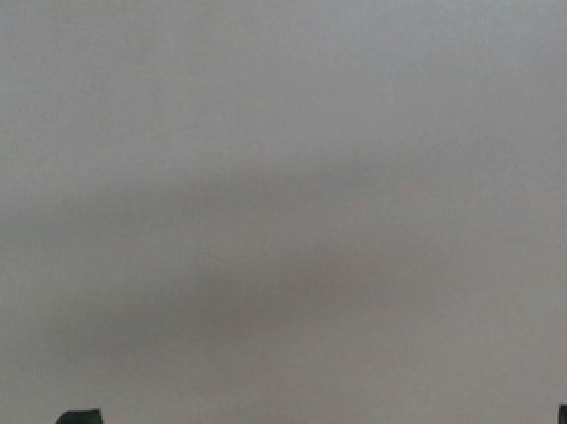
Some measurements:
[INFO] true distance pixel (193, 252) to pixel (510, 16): 34 centimetres
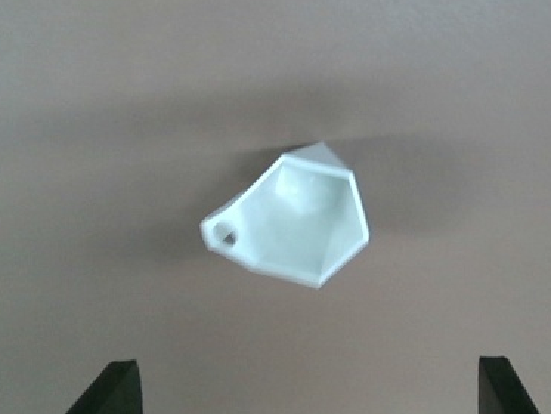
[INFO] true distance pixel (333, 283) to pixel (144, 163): 18 centimetres
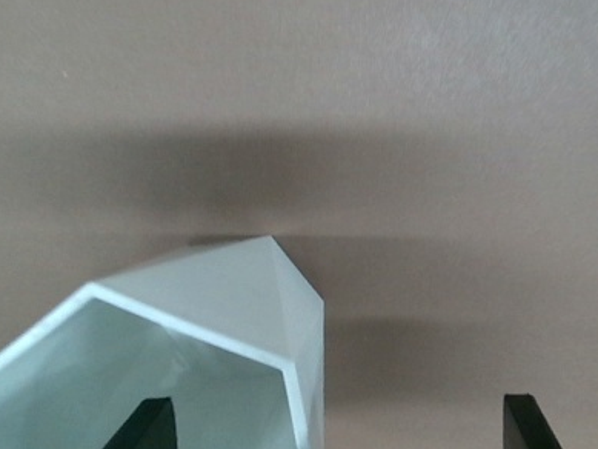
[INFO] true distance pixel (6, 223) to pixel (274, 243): 10 centimetres
